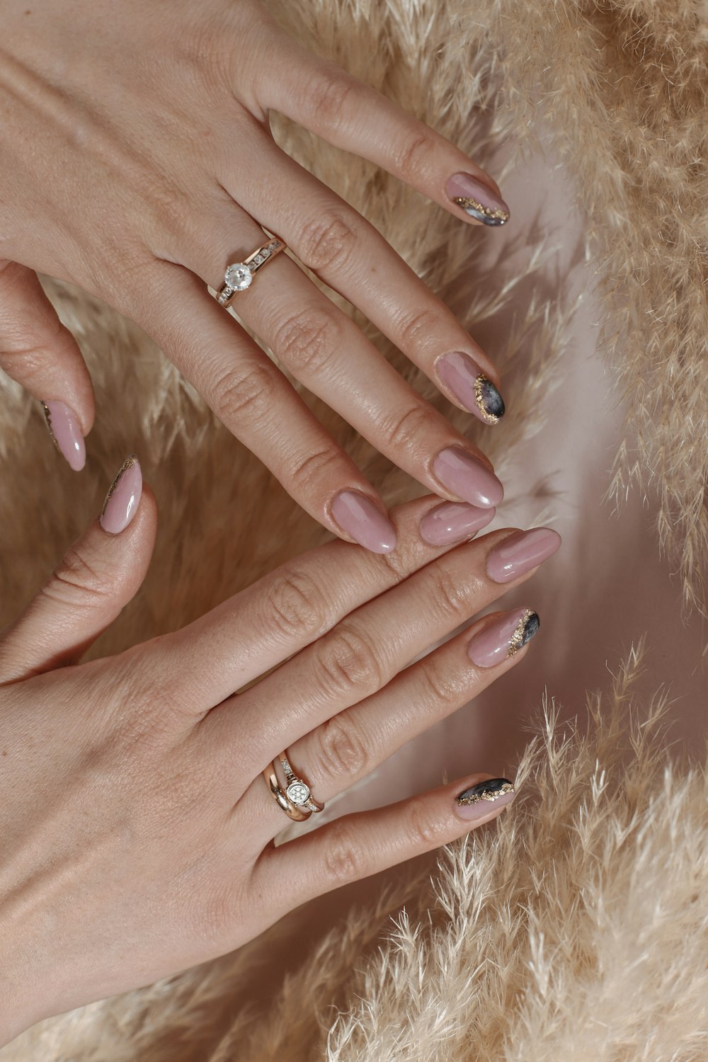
If I'm looking through this camera, how far away is the diamond engagement ring at (x=246, y=271), in millimeters? Number only. -> 263
